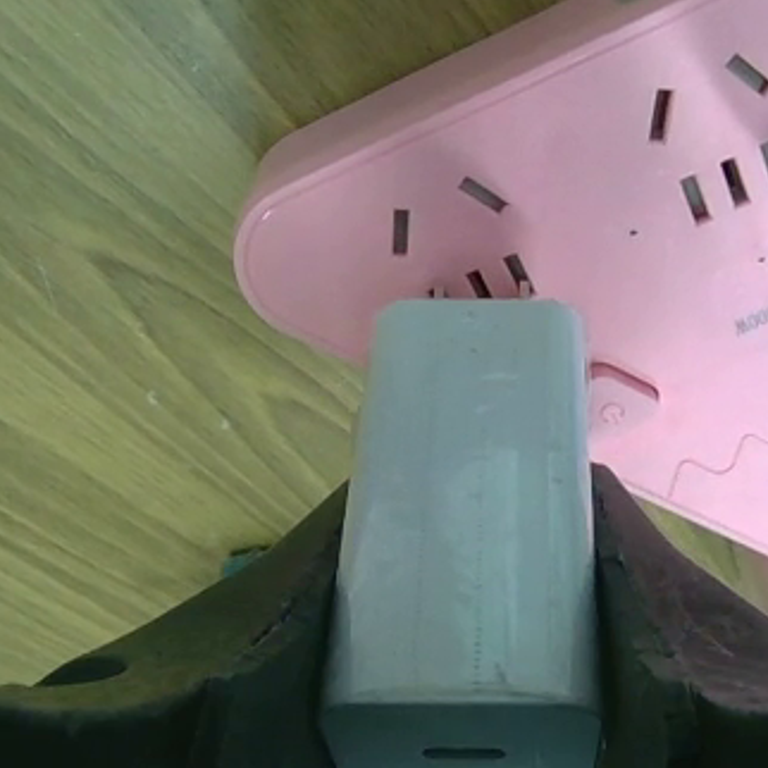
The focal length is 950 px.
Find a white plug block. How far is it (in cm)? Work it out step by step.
Location: (459, 721)
Edge pixels: (339, 579), (592, 579)
Size in the image = 592 - 339 = 253 px
Actual size: about 2.8 cm
Distance from the camera = focal length * actual size / size in the image = 950 * 2.8 / 253 = 10.5 cm
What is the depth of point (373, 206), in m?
0.140
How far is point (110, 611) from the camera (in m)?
0.235
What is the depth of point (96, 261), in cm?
17.1
